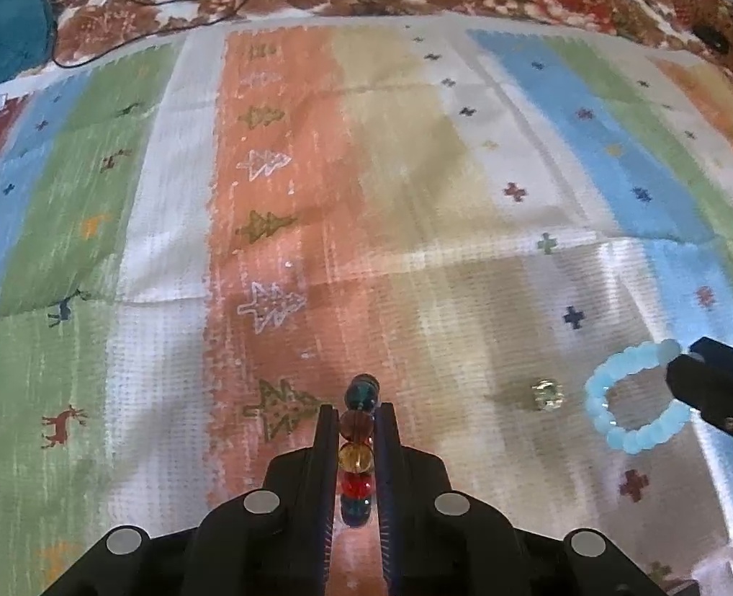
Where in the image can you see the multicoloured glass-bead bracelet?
(356,449)

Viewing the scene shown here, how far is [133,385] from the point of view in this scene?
22.9cm

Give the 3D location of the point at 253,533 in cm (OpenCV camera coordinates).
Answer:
(-1.9, 4.0, 6.6)

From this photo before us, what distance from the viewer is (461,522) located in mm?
68

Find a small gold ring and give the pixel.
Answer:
[547,393]

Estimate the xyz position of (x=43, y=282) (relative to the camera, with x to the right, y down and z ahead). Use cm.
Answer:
(-23.8, -1.3, 26.4)

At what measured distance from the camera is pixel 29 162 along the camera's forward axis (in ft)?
1.14

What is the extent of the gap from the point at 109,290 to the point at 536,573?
28.9 centimetres

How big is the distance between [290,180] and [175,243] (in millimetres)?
99

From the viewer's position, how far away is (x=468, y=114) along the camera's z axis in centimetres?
38.3

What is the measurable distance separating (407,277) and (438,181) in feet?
0.31

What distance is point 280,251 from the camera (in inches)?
11.37

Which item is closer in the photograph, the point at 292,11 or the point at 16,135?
the point at 16,135

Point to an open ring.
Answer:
(636,398)

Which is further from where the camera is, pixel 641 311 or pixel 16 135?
pixel 16 135

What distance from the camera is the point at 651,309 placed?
0.889ft

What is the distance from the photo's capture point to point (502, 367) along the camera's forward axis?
0.25m

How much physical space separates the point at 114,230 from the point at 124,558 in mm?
297

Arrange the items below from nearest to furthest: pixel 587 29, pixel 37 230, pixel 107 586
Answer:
pixel 107 586, pixel 37 230, pixel 587 29

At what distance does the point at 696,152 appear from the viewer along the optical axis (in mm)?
406
